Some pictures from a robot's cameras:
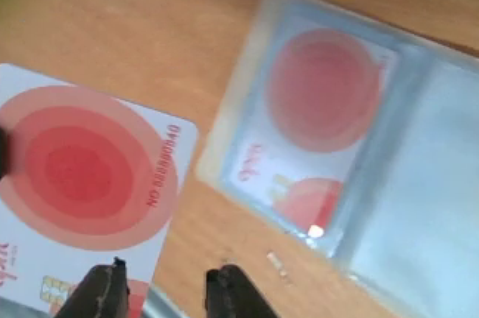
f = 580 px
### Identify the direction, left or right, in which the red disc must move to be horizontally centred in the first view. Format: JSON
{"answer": "left"}

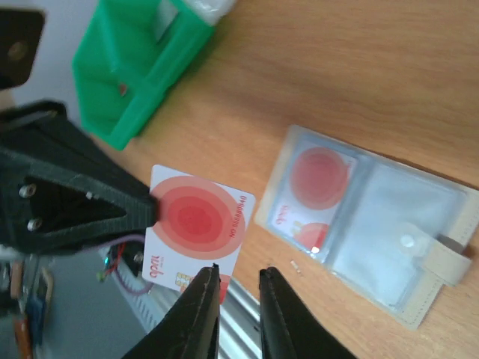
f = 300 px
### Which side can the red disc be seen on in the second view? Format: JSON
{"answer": "right"}

